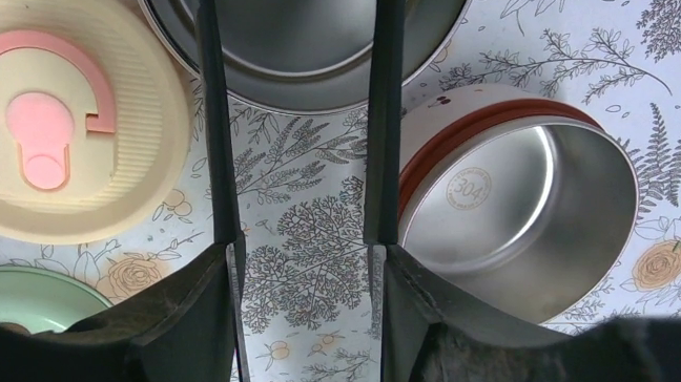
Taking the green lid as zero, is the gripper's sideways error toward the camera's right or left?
Right

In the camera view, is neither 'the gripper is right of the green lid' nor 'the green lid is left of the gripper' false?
Yes

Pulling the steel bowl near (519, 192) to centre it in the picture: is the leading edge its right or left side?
Left

